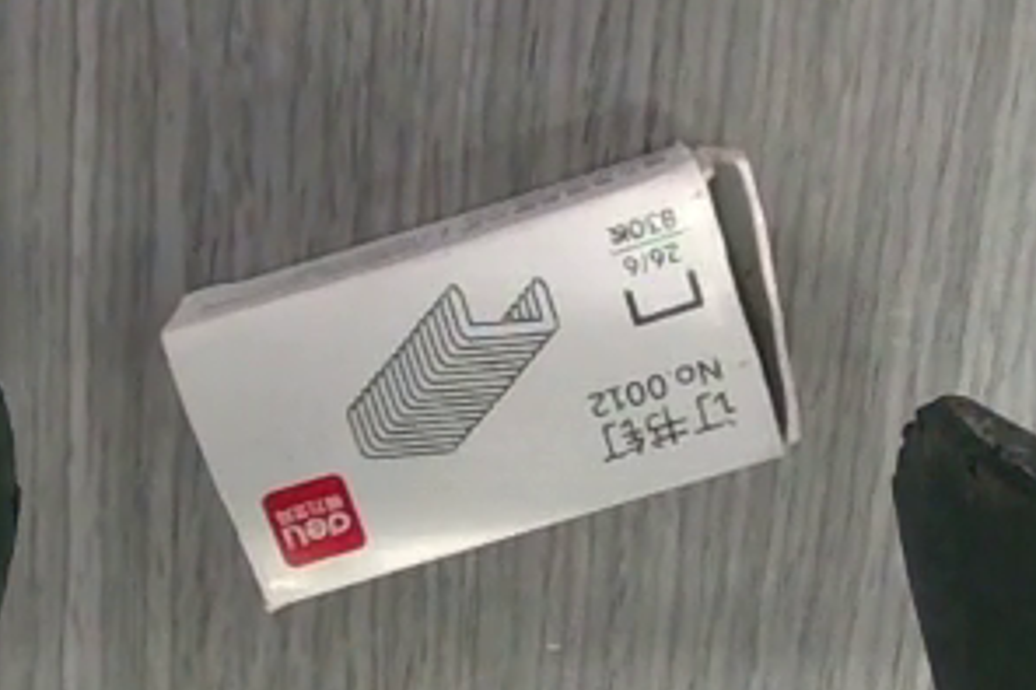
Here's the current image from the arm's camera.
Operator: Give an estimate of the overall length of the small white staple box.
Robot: I'd say 5.8 cm.
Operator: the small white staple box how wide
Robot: Best guess: 3.1 cm.
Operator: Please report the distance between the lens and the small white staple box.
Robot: 14.4 cm or so.
